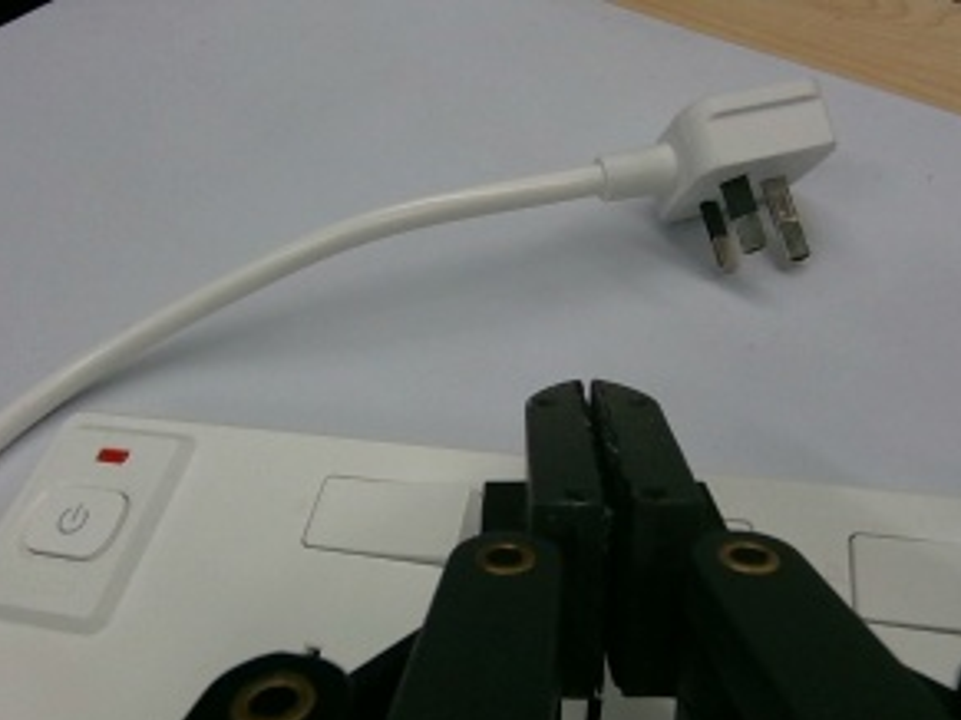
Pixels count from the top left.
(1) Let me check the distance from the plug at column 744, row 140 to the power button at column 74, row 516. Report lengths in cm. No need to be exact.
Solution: 15 centimeters
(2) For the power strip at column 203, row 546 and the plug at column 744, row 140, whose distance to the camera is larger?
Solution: the plug
